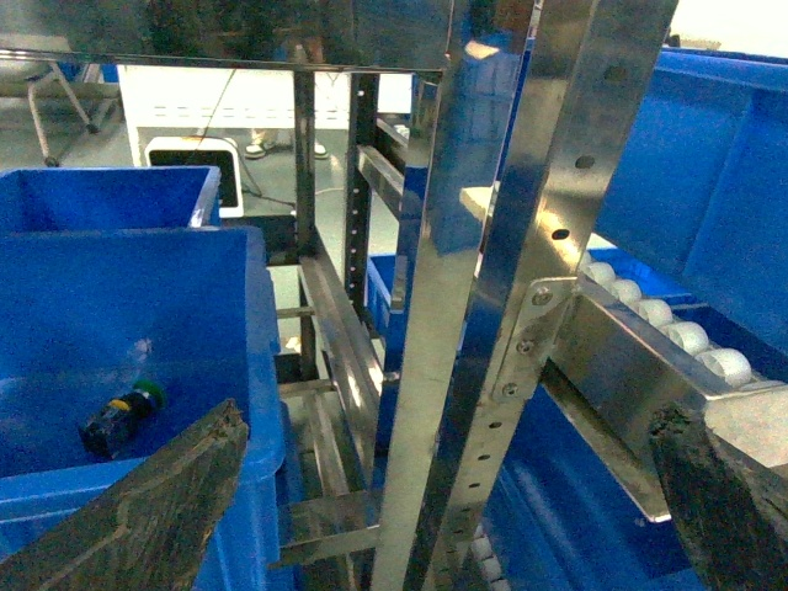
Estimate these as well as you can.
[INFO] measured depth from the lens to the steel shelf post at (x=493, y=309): 37.0 cm
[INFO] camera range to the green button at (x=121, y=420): 47.9 cm
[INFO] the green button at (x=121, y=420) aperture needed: 4.0 cm
